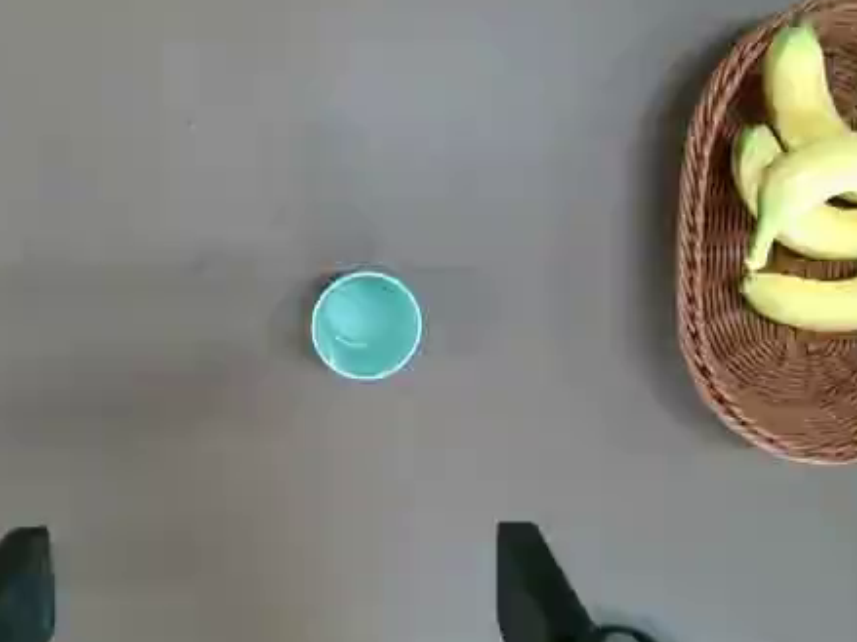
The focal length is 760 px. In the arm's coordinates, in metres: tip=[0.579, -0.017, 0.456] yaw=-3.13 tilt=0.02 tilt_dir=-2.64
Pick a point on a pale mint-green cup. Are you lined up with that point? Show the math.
Pale mint-green cup: pixel (366, 319)
Going straight down, the gripper lands at: (303, 273)
Error right in the image: about 0.049 m
Error up in the image: about -0.035 m
Image right, in the arm's axes = (cos(yaw), sin(yaw)) = (cos(-3.13), sin(-3.13)) = (-1.000, -0.012)
Image up, in the arm's axes = (-sin(yaw), cos(yaw)) = (0.012, -1.000)
Move = error right * image right + error up * image up = 0.049 * (-1.000, -0.012) + (-0.035) * (0.012, -1.000) = (-0.049, 0.034) m
Goal = tip + move = (0.579, -0.017) + (-0.049, 0.034) = (0.530, 0.017) m
Length of the move = sqrt((-0.049)^2 + 0.034^2) = 0.060 m
Lined up (within 0.02 m)? 0.060 >= 0.02, so no
